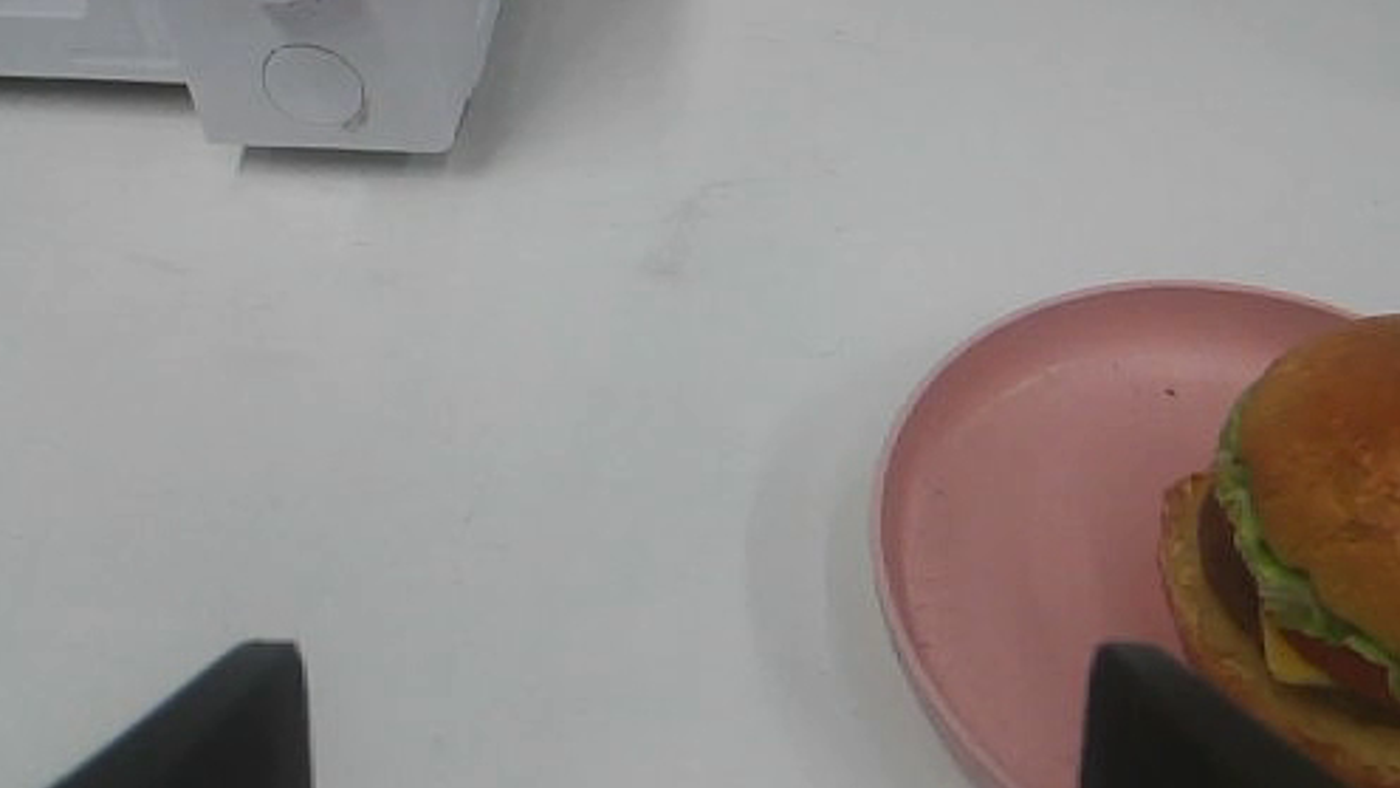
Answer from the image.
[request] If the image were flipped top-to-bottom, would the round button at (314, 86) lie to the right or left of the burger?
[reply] left
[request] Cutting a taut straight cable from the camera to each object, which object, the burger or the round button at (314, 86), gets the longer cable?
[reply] the round button
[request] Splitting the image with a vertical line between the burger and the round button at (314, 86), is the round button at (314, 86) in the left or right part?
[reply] left
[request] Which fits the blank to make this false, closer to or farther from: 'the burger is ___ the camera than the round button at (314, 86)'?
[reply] farther from
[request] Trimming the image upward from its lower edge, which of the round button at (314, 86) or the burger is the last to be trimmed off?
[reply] the round button
